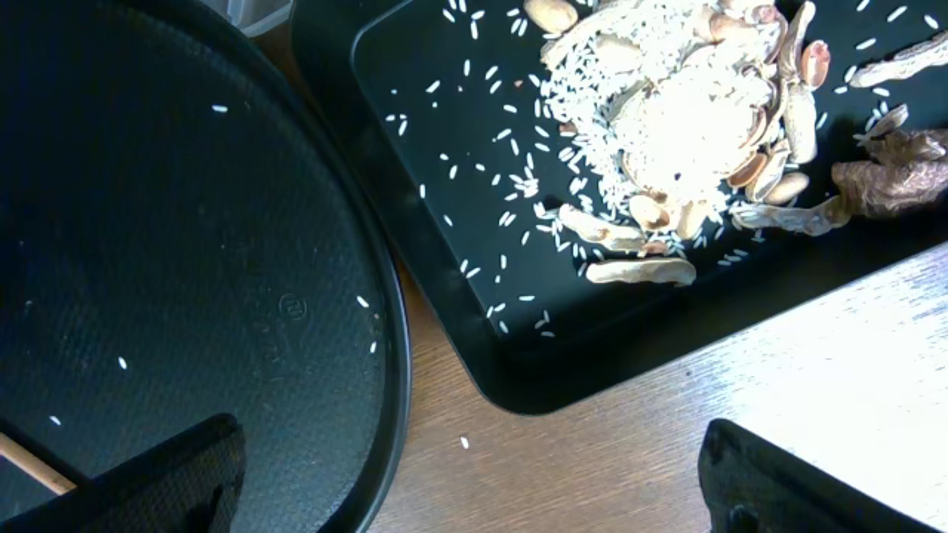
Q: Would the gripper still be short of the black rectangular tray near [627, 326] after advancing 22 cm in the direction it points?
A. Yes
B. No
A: B. No
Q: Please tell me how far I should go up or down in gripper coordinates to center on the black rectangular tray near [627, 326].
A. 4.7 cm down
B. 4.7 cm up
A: A. 4.7 cm down
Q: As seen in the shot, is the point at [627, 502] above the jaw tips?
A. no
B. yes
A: A. no
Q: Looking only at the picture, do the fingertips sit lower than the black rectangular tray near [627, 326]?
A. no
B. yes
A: B. yes
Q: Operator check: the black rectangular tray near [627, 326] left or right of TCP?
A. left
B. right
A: B. right
